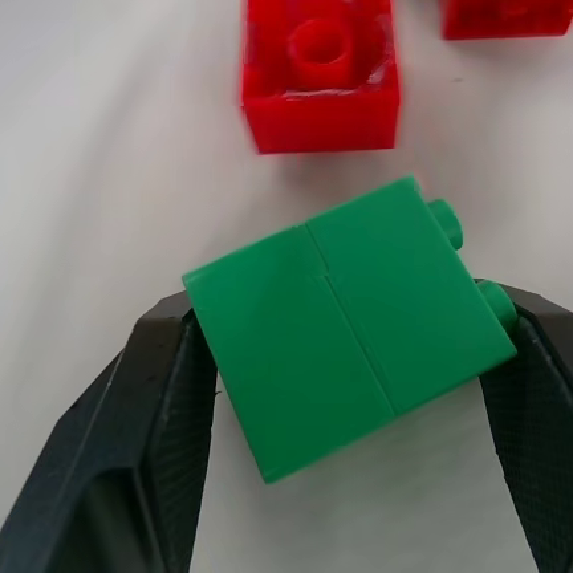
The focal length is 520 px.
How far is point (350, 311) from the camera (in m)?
0.08
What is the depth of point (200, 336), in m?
0.09
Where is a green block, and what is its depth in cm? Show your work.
Pixel: (345, 320)
Opposite edges: (224, 380), (465, 269)
Size in pixels = √((465 - 224)² + (380 - 269)²) = 265 px
True size ≈ 4.0 cm
Distance = focal length × true size / size in pixels = 520 × 4.0 / 265 = 7.8 cm
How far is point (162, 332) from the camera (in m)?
0.08
